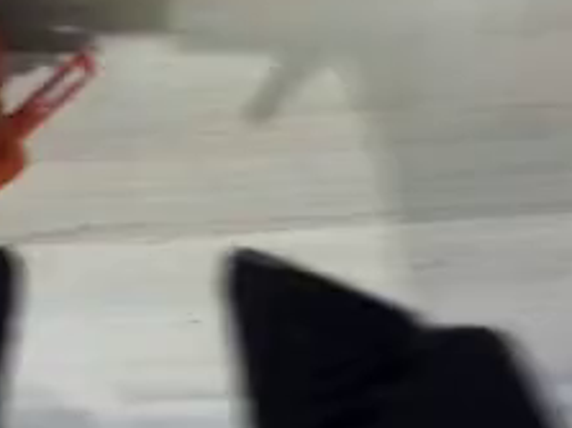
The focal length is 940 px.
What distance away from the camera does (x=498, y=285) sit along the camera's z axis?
1.152ft

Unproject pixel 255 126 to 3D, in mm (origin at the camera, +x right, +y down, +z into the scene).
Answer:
(-10, -27, 297)

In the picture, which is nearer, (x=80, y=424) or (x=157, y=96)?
(x=157, y=96)

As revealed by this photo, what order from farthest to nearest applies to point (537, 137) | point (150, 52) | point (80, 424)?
point (80, 424), point (537, 137), point (150, 52)

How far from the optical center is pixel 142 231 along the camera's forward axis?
322mm

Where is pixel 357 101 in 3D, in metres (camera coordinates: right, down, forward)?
(0.021, -0.034, 0.294)

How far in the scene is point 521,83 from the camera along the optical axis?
0.968 ft

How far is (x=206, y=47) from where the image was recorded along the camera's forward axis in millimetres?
276

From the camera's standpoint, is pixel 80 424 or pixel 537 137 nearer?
pixel 537 137

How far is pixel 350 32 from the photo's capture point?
0.278m

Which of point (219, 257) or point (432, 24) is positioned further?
point (219, 257)

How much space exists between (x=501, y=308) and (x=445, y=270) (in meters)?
0.030

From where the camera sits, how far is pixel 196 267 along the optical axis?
1.098 feet

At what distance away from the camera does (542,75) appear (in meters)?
0.294

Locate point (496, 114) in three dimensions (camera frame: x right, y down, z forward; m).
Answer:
(0.063, -0.031, 0.302)

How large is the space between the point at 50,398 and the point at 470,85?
0.207 metres

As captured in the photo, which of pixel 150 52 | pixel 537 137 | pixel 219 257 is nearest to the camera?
pixel 150 52

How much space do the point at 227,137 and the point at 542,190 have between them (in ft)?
0.343

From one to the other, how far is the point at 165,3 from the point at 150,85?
2.8 cm

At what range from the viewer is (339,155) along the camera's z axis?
30.7 centimetres

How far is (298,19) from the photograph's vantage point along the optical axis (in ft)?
0.897

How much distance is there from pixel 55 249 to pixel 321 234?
0.093 metres

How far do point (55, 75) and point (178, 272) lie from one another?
9.2cm
